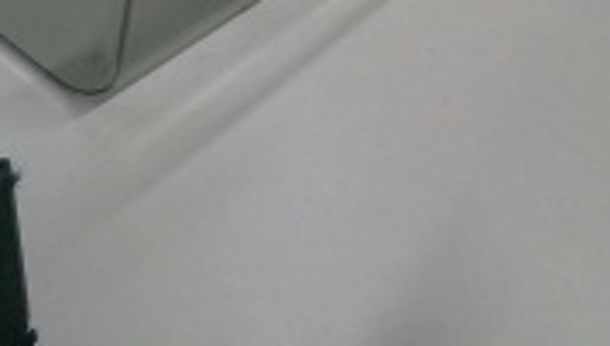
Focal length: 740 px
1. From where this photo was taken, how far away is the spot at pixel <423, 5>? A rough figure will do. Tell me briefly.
Close to 24 cm.
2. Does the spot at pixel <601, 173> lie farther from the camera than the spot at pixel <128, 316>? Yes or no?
yes
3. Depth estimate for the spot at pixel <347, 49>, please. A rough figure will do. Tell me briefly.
Estimated at 21 cm.
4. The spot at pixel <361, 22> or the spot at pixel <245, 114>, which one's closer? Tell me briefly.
The spot at pixel <245, 114>, it seems.
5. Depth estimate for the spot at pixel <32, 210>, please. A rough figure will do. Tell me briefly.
About 15 cm from the camera.
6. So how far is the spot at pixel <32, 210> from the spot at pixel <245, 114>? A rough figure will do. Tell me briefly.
6 cm or so.
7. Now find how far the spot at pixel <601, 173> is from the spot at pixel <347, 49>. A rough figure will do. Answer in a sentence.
That's roughly 8 cm.
